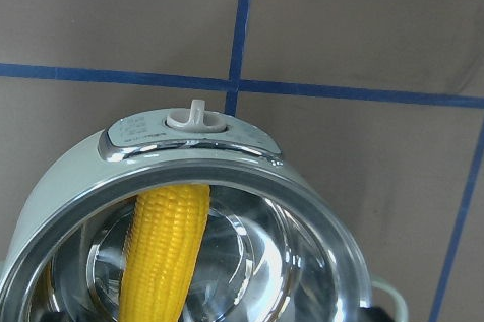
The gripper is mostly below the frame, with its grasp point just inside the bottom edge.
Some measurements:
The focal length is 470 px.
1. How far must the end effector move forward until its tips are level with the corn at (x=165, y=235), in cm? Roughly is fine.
Close to 15 cm.
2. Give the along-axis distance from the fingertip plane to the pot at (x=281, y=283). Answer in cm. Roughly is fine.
Estimated 21 cm.
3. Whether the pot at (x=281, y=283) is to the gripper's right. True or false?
True
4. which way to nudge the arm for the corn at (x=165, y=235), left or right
That's left.
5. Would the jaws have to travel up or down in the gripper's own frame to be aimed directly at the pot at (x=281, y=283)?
You'd move down.
